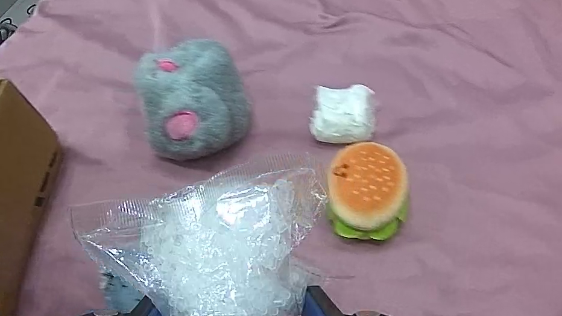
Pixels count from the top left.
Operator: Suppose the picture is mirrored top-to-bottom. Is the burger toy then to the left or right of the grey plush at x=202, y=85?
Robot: right
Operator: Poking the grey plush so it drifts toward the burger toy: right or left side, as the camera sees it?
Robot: left
